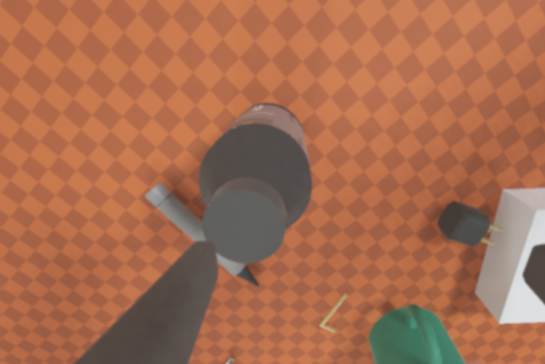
gripper move toward the bottle near (250, 201): 3.9cm to the left, 1.0cm up and 2.1cm forward
claw tip to the plug near (465, 225) distance: 18.1cm
forward end effector travel left to the block near (514, 246): 13.9cm
